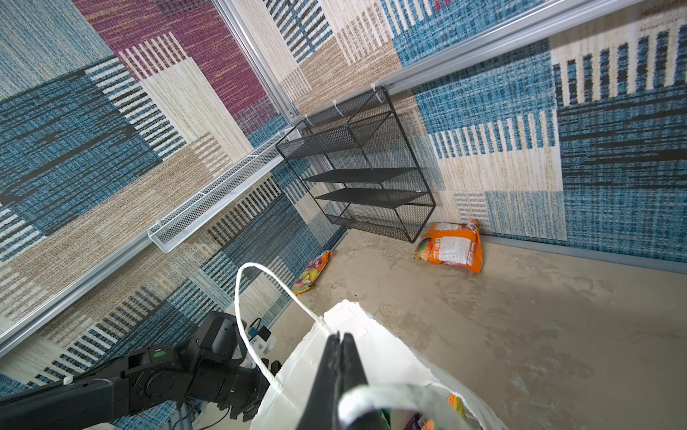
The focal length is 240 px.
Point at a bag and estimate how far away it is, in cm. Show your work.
Pixel: (449, 245)
Edge pixels: (447, 264), (455, 223)
Size in the image = sqrt((455 - 447)**2 + (264 - 223)**2) = 42 px
Physical size ~ 9.6 cm
Distance = focal length * physical size / size in the image = 240 * 9.6 / 42 = 54.9 cm
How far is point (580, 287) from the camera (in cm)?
39.7
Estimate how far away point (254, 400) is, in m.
0.419
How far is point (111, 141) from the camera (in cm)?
54.5
